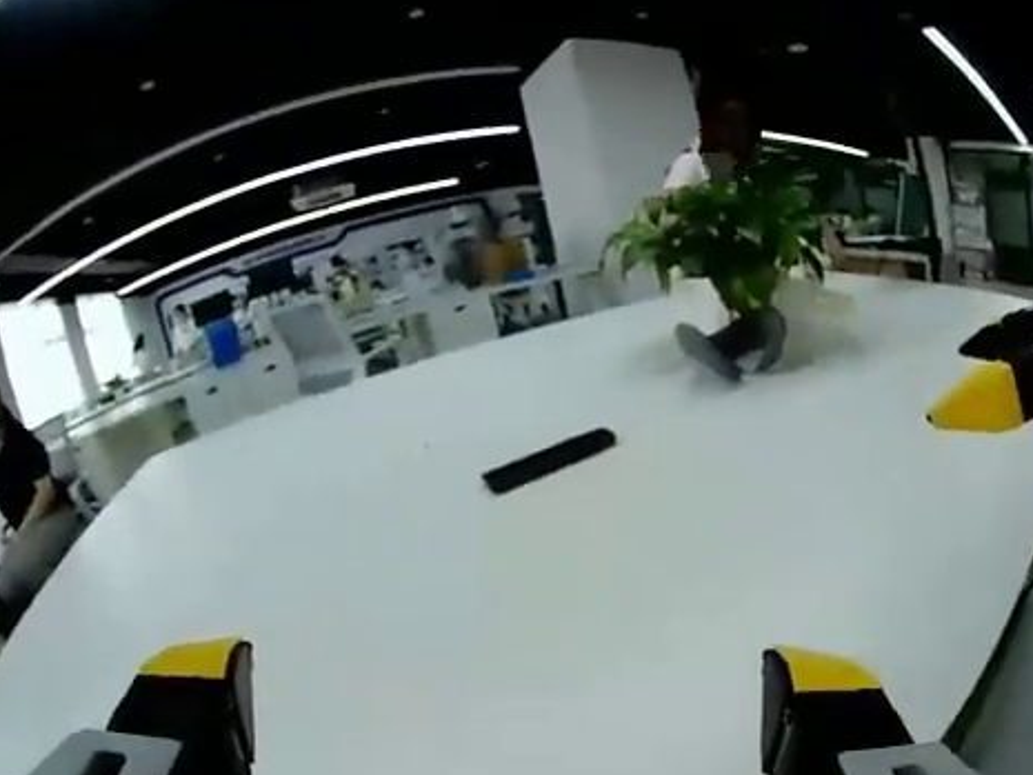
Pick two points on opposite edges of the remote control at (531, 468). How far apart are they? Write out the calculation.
Real size ≈ 15.3 cm
Opposite edges: (484, 487), (614, 435)
Size in the image = √((614 - 484)² + (487 - 435)²) = 140 px
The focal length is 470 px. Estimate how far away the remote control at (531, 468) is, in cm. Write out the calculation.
Distance = focal length × real size / size in the image = 470 × 15.3 / 140 = 51.4 cm
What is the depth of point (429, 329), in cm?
272.9
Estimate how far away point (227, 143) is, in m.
2.80
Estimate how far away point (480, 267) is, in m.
3.19
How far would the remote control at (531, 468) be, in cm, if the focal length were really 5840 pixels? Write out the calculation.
Distance = focal length × real size / size in the image = 5840 × 15.3 / 140 = 638.2 cm
